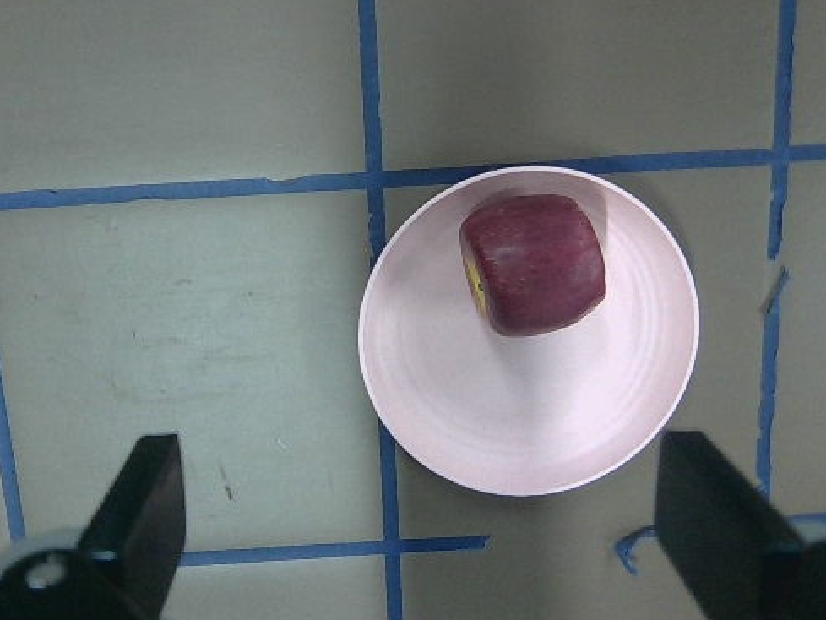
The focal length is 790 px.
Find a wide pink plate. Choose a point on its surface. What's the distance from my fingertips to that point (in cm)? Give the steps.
Where the fingertips would meet: at (418, 453), depth ≈ 15.9 cm
Wide pink plate: at (534, 416), depth ≈ 48.5 cm
Forward = object depth - fingertip depth = 48.5 - 15.9 = 32.6 cm
Right of the fingertips ≈ 9.5 cm
Down from the fingertips ≈ 5.6 cm
Total distance = √(forward² + right² + down²) = √(32.6² + 9.5² + 5.6²) = 34.4 cm
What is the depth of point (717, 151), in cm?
46.1
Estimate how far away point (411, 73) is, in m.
0.450
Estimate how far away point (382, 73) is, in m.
0.450
